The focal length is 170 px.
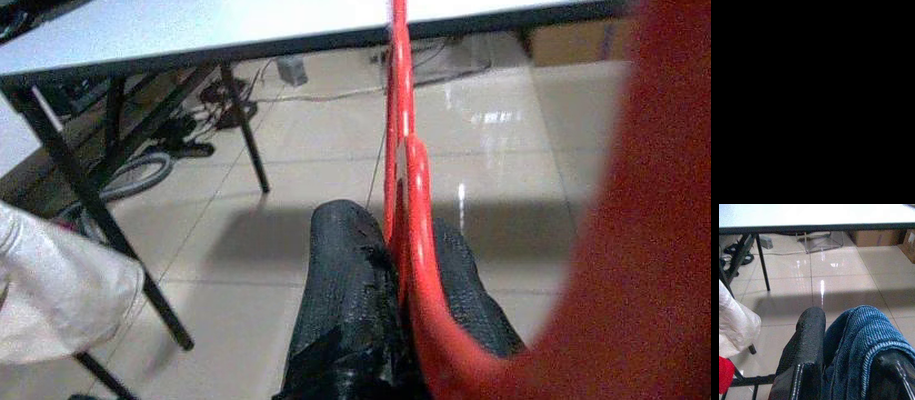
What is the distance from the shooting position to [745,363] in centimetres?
88.9

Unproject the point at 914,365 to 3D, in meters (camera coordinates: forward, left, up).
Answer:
(0.061, -0.036, -0.023)

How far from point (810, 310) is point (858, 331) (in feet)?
0.101

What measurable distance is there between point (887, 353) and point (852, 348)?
0.054ft

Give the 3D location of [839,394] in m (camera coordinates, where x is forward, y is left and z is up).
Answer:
(0.076, -0.010, -0.041)

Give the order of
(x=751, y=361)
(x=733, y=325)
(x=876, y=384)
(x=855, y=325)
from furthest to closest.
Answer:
(x=751, y=361) → (x=733, y=325) → (x=855, y=325) → (x=876, y=384)

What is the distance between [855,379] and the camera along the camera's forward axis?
0.062m

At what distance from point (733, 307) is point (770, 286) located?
892 mm

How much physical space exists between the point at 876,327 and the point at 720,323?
493 millimetres

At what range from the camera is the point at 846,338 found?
0.080m

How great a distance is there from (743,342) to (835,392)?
20.54 inches

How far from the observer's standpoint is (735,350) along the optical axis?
54.3cm

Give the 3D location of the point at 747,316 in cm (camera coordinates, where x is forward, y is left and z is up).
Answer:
(54.2, 21.3, -4.4)

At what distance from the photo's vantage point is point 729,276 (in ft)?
2.305

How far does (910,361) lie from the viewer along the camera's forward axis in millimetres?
60

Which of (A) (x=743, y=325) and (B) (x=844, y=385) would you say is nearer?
(B) (x=844, y=385)

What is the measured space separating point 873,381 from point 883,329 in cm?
2.0

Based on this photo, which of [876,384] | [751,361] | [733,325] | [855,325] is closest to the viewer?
[876,384]

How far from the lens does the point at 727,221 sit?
1.643 feet

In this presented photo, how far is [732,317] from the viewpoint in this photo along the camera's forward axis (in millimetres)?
468

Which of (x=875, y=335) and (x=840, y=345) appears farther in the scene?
(x=840, y=345)

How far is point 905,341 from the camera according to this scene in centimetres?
6.1

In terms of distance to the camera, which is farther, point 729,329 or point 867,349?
point 729,329
